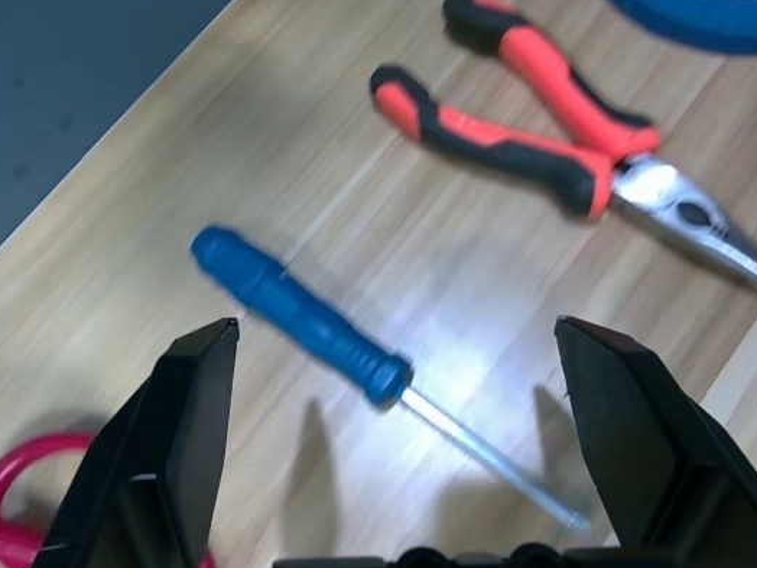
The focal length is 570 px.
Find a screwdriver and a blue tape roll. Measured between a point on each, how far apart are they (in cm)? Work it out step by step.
Screwdriver: at (256, 278), depth ≈ 19.2 cm
Blue tape roll: at (695, 10), depth ≈ 21.2 cm
Difference in the image plane ≈ 18.9 cm
Depth difference = 21.2 − 19.2 = 2.0 cm
Straight-line distance = √(difference in the image plane² + depth difference²) = √(18.9² + 2.0²) = 19.0 cm
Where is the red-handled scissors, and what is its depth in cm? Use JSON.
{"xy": [2, 541], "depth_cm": 18.6}
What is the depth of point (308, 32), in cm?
23.8
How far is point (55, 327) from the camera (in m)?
0.23
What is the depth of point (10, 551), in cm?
18.5
